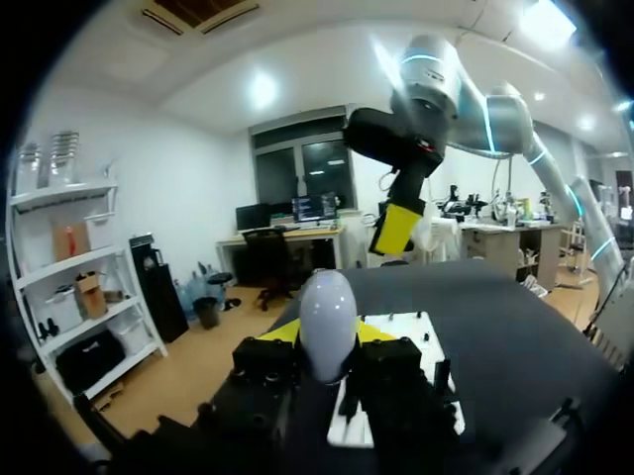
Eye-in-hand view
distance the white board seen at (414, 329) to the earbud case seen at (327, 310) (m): 0.3
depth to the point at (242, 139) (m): 3.1
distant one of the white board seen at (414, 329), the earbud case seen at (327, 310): white board
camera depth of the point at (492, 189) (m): 2.2
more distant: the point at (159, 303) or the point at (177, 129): point at (177, 129)
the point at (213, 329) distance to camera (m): 1.7
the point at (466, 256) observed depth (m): 1.6
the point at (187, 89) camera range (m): 1.4
